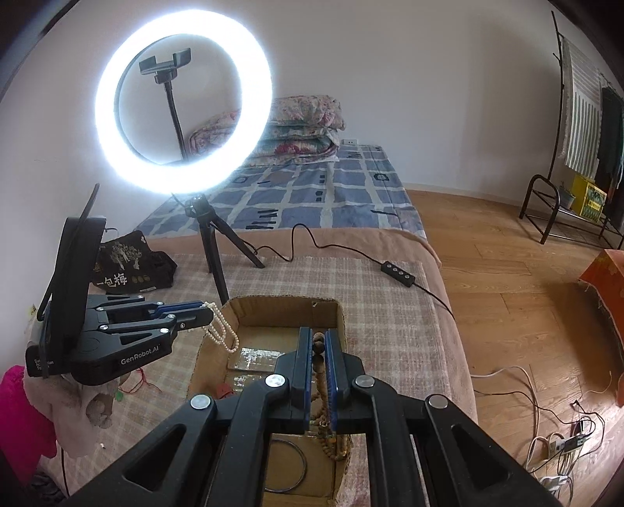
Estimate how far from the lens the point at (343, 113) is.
1261mm.
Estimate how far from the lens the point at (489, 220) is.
1196mm.
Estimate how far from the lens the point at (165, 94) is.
717mm.
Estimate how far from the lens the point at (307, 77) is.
1112mm.
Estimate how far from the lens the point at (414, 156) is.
1372mm.
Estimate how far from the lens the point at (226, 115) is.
888mm.
